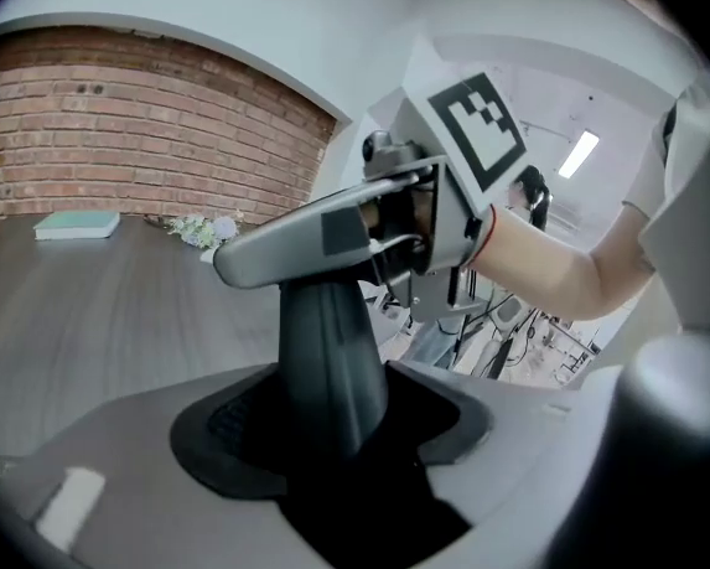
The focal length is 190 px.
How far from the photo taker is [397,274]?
0.399 ft

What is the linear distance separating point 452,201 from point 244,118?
0.919 meters

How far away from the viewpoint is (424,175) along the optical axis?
0.259 ft

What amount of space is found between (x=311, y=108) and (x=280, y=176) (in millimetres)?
390

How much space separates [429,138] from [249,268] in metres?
0.104

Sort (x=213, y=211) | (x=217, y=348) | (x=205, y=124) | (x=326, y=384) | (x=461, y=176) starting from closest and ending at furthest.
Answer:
(x=461, y=176) → (x=326, y=384) → (x=217, y=348) → (x=205, y=124) → (x=213, y=211)

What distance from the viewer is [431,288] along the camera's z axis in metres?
0.129

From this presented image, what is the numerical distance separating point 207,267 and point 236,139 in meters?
0.603

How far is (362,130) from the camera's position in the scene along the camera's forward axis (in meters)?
0.768

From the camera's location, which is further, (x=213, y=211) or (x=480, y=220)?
(x=213, y=211)

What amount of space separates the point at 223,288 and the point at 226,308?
0.064m

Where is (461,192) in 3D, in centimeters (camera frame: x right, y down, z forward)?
(5.2, -4.3, 7.8)

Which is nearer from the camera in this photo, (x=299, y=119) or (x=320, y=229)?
(x=320, y=229)

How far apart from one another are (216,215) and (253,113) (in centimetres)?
47.4

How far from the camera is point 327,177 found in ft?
2.929

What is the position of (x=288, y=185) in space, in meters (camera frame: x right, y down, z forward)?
(-0.339, -0.511, 0.846)

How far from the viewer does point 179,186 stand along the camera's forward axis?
482 mm

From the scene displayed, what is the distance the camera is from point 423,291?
0.423ft

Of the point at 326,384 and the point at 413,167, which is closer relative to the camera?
the point at 413,167

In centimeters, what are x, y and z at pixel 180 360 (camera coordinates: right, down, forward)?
(-21.9, 10.2, 17.2)

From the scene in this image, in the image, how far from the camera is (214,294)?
303 mm

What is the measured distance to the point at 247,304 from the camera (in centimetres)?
32.5

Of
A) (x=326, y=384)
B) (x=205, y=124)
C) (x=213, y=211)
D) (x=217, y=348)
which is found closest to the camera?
(x=326, y=384)
